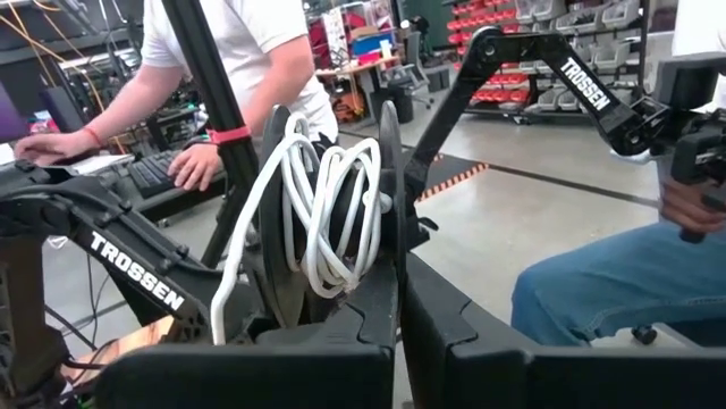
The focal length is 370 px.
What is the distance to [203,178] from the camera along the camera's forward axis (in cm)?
86.6

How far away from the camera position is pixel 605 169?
7.440ft

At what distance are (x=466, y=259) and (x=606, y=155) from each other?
55.53 inches

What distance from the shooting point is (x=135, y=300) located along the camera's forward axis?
0.89 m

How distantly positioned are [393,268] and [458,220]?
215.2 centimetres

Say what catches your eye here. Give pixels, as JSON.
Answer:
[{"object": "black spool", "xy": [279, 233]}, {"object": "cord", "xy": [220, 300]}]

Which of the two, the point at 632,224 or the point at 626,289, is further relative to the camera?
the point at 632,224

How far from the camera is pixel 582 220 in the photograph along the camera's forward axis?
1.87 meters

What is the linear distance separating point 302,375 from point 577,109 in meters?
3.46

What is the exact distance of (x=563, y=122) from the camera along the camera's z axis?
3.13 m

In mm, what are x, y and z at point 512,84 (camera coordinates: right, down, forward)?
(1358, -1145, 3397)

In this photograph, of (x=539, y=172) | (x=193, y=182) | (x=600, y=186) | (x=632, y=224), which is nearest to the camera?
(x=193, y=182)

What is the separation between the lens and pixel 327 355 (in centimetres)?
3.4

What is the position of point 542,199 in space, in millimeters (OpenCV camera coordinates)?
(1038, -50, 2148)

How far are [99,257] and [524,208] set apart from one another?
84.00 inches

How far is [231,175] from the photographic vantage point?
1.695 feet

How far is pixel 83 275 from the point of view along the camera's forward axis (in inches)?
107.01

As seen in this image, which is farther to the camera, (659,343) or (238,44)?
(659,343)
